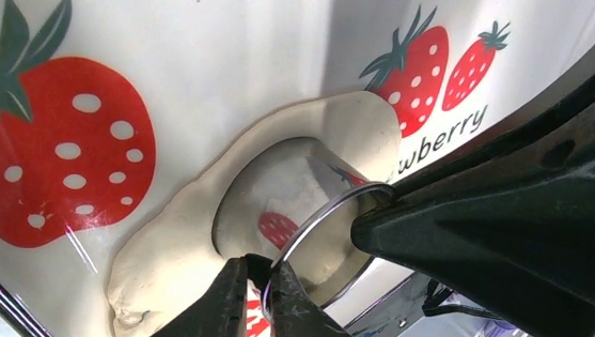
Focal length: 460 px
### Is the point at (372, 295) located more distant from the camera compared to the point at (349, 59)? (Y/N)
Y

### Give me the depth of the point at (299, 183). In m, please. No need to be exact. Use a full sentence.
Relative to the camera, the point at (299, 183) sits at a depth of 0.14 meters.

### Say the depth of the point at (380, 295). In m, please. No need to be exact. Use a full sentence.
The camera is separated from the point at (380, 295) by 0.33 meters.

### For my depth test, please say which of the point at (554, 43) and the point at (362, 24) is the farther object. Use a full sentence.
Given the point at (554, 43) and the point at (362, 24), the farther one from the lens is the point at (554, 43).

